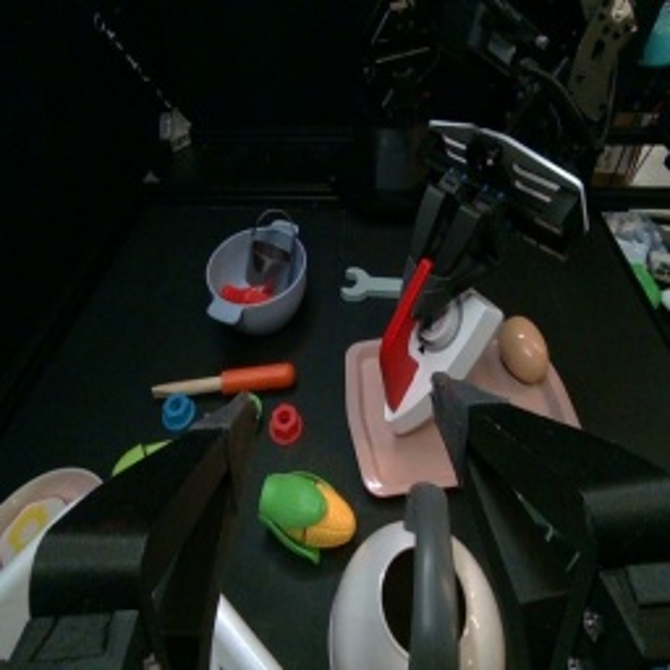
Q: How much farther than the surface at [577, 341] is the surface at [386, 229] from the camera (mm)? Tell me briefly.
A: 139 mm.
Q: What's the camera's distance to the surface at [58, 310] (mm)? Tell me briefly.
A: Around 522 mm.
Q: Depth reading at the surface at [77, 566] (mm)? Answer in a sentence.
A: The camera is 69 mm from the surface at [77, 566].
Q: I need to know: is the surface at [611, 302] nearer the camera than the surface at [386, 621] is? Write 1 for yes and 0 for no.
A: 0
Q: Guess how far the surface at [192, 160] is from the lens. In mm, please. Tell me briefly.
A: 762 mm, roughly.
